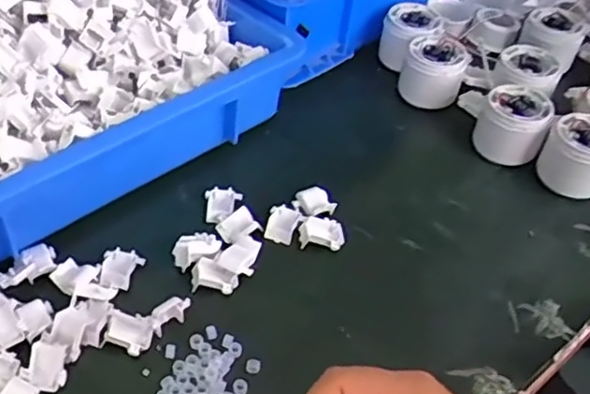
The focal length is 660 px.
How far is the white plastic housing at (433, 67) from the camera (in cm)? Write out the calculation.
Opposite edges: (443, 35), (417, 107)
True span ≈ 7.6 cm
Apparent span = sqrt((443 - 417)^2 + (107 - 35)^2) = 77 px
Distance from the camera = focal length * true span / apparent span = 660 * 7.6 / 77 = 65.1 cm
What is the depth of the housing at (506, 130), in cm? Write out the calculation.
Opposite edges: (457, 105), (553, 105)
True span ≈ 8.6 cm
Apparent span = 553 - 457 = 96 px
Distance from the camera = focal length * true span / apparent span = 660 * 8.6 / 96 = 59.1 cm
